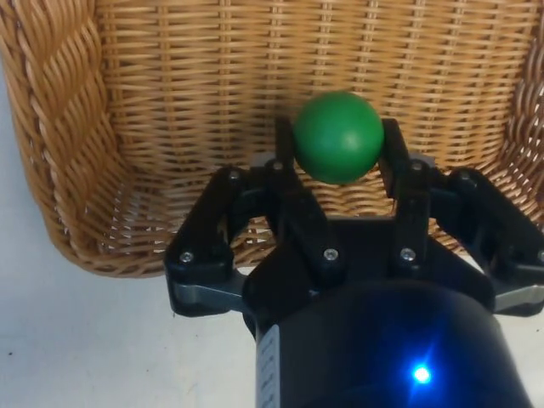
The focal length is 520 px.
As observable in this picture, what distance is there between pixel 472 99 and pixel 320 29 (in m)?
0.108

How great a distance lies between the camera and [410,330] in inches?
4.32

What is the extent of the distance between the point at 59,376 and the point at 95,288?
88mm

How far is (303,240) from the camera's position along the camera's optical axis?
143 mm

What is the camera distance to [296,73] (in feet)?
0.938

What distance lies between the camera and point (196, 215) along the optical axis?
0.165 meters

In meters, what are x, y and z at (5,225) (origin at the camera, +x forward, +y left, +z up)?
(0.314, 0.161, -0.007)

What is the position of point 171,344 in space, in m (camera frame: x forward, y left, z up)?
(0.391, 0.077, -0.099)

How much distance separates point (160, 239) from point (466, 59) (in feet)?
0.670

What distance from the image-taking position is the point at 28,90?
8.15 inches

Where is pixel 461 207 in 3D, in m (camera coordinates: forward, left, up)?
(0.182, -0.066, 0.002)

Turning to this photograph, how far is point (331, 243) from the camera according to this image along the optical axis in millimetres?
139

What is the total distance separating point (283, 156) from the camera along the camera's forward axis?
187 millimetres

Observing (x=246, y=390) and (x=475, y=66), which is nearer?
(x=475, y=66)

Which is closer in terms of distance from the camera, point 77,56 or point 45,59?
point 45,59

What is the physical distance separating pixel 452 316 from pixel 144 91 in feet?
0.686

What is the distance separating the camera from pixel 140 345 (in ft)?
1.267

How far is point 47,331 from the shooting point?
1.187 ft

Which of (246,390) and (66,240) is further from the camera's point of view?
(246,390)

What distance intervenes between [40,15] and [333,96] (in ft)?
0.386

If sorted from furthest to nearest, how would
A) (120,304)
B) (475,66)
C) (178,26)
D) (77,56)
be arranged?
1. (120,304)
2. (475,66)
3. (178,26)
4. (77,56)

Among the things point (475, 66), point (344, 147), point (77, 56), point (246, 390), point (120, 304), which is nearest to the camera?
point (344, 147)

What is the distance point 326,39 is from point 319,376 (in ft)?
0.713
